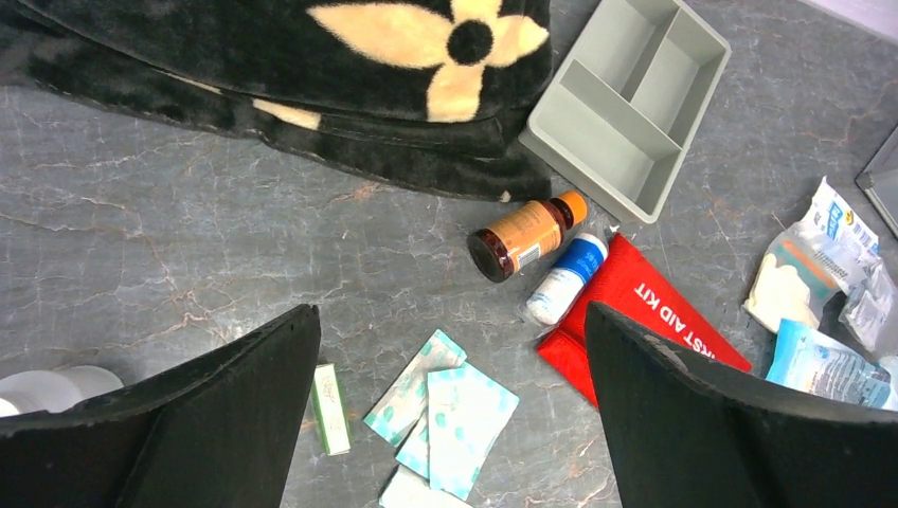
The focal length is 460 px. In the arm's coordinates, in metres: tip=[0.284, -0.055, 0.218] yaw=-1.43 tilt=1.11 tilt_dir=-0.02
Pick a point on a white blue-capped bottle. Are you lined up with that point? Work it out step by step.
White blue-capped bottle: at (578, 264)
Where the gripper would land if lowered vertically: (370, 333)
Error right in the image ≈ 0.163 m
Error up in the image ≈ 0.056 m
Image right, in the arm's axes = (cos(yaw), sin(yaw)) = (cos(-1.43), sin(-1.43)) = (0.140, -0.990)
Image up, in the arm's axes = (-sin(yaw), cos(yaw)) = (0.990, 0.140)
Move = error right × image right + error up × image up = 0.163 × (0.140, -0.990) + 0.056 × (0.990, 0.140) = (0.078, -0.154) m
Target = tip + move = (0.284, -0.055) + (0.078, -0.154) = (0.362, -0.209) m
Distance to move = √(0.078² + (-0.154)²) = 0.173 m
Lined up (within 0.02 m)? 0.173 ≥ 0.02, so no
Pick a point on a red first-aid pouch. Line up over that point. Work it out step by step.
Red first-aid pouch: at (628, 285)
Where the gripper would land if lowered vertically: (370, 333)
Error right in the image ≈ 0.218 m
Error up in the image ≈ 0.042 m
Image right, in the arm's axes = (cos(yaw), sin(yaw)) = (cos(-1.43), sin(-1.43)) = (0.140, -0.990)
Image up, in the arm's axes = (-sin(yaw), cos(yaw)) = (0.990, 0.140)
Move = error right × image right + error up × image up = 0.218 × (0.140, -0.990) + 0.042 × (0.990, 0.140) = (0.072, -0.210) m
Target = tip + move = (0.284, -0.055) + (0.072, -0.210) = (0.356, -0.265) m
Distance to move = √(0.072² + (-0.210)²) = 0.222 m
Lined up before the move (within 0.02 m)? 0.222 ≥ 0.02, so no
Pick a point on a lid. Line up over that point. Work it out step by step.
Lid: at (572, 198)
Where the gripper would land if lowered vertically: (370, 333)
Error right in the image ≈ 0.157 m
Error up in the image ≈ 0.109 m
Image right, in the arm's axes = (cos(yaw), sin(yaw)) = (cos(-1.43), sin(-1.43)) = (0.140, -0.990)
Image up, in the arm's axes = (-sin(yaw), cos(yaw)) = (0.990, 0.140)
Move = error right × image right + error up × image up = 0.157 × (0.140, -0.990) + 0.109 × (0.990, 0.140) = (0.130, -0.140) m
Target = tip + move = (0.284, -0.055) + (0.130, -0.140) = (0.414, -0.195) m
Distance to move = √(0.130² + (-0.140)²) = 0.191 m
Lined up before the move (within 0.02 m)? 0.191 ≥ 0.02, so no
